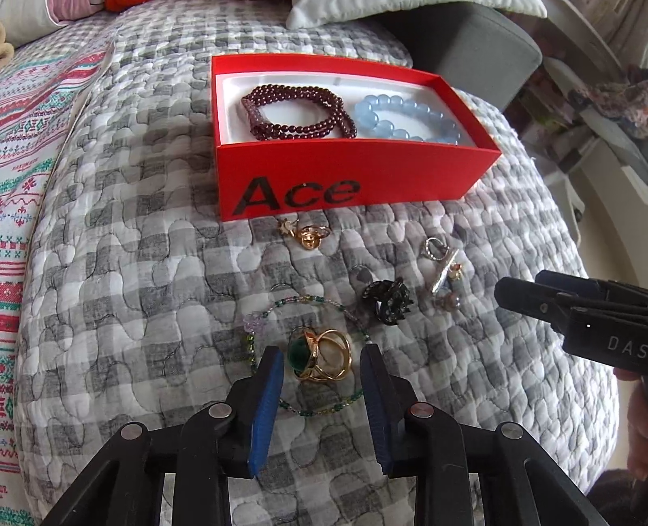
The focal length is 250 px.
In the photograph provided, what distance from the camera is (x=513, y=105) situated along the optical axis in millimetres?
1036

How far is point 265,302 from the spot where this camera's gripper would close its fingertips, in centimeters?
3.9

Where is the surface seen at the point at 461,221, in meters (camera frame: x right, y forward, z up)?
(0.104, 0.206, 0.038)

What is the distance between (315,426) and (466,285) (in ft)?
0.43

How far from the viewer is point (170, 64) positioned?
0.22 meters

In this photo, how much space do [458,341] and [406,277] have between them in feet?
0.17

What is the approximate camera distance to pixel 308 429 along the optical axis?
124mm

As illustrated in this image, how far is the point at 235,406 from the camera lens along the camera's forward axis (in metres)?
0.07

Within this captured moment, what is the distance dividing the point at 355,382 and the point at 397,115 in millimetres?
174

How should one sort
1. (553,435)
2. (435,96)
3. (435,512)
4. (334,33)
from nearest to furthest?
(435,512) → (553,435) → (435,96) → (334,33)

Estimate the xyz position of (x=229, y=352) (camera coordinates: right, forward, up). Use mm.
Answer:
(-44, 130, -38)

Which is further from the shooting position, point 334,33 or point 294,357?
point 334,33

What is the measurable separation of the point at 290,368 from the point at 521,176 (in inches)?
12.17

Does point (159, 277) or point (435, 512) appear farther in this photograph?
point (159, 277)

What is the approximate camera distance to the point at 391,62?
0.34 m

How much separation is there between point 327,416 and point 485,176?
9.74 inches

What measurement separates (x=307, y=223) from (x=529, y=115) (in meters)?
1.41

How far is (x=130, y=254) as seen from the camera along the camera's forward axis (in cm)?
13.7

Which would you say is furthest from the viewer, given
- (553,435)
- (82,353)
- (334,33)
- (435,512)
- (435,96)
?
(334,33)

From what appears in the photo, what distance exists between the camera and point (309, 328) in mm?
146

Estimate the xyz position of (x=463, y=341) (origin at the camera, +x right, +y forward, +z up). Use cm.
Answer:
(8.5, 16.4, -4.2)

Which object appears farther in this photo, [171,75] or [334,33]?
[334,33]

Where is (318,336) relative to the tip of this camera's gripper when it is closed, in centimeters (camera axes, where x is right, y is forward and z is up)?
(-0.3, 1.2, 0.4)

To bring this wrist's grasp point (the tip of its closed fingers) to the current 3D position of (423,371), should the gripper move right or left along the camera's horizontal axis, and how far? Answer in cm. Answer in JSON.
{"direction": "right", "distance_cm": 5.4}

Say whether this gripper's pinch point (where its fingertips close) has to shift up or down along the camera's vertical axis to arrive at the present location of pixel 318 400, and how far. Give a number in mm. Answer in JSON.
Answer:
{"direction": "down", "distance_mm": 26}

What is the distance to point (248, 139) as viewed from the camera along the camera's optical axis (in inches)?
5.46

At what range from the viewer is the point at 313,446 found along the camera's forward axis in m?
0.12
